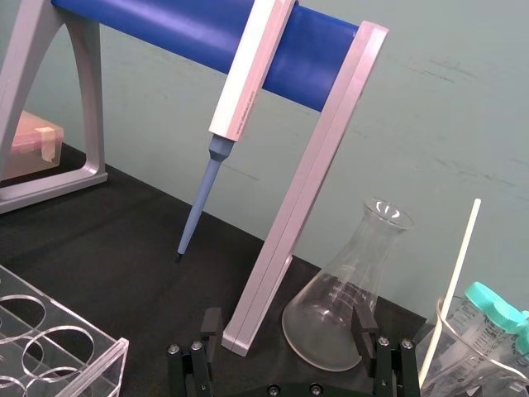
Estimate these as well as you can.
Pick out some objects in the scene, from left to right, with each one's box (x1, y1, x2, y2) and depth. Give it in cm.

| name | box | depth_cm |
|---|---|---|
| blue grey pipette stand | [0, 0, 107, 213] | 28.1 |
| pink plastic box | [2, 111, 64, 180] | 39.9 |
| pipette | [176, 0, 296, 262] | 21.9 |
| glass beaker | [282, 198, 413, 371] | 27.8 |
| glass beaker | [416, 298, 527, 397] | 24.3 |

